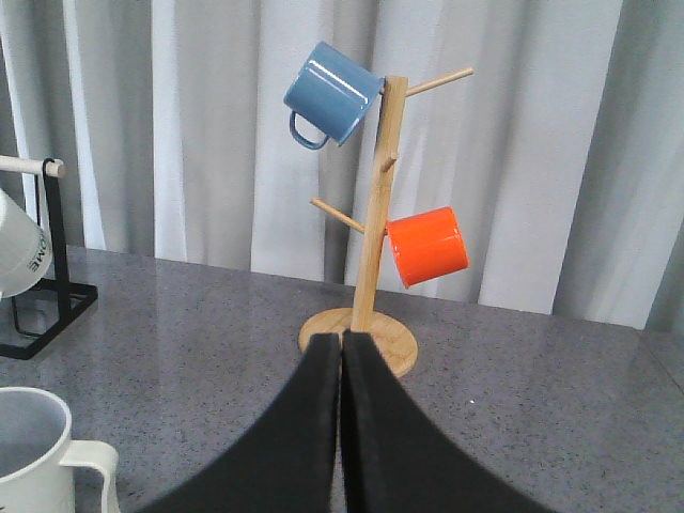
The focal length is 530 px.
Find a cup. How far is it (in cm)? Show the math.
Location: (333, 91)
Edge pixels: (294, 81), (358, 122)
Size in the image = sqrt((358 - 294)**2 + (122 - 81)**2) = 76 px
Actual size ~ 6.7 cm
Distance from the camera = focal length * actual size / size in the image = 530 * 6.7 / 76 = 46.7 cm
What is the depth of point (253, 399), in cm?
48.8
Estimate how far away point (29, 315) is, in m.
0.567
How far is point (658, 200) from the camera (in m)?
0.615
